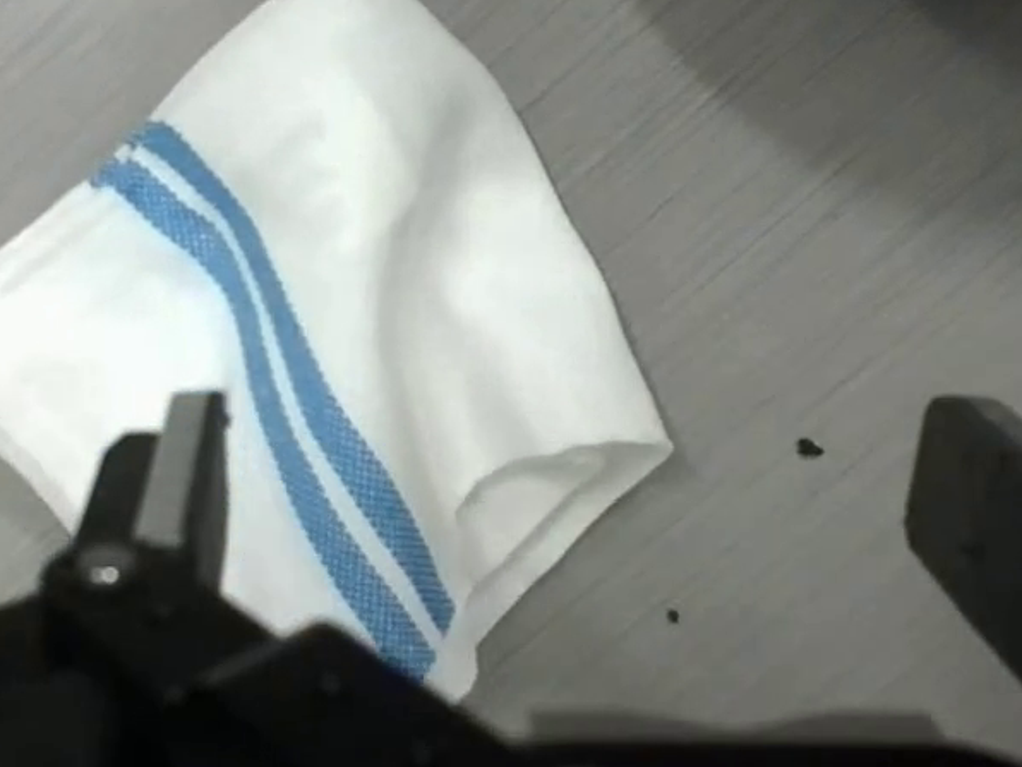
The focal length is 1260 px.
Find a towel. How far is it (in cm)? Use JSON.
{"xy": [316, 258], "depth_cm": 27.6}
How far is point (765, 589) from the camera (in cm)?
34.3
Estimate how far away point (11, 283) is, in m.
0.32
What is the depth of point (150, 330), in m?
0.31
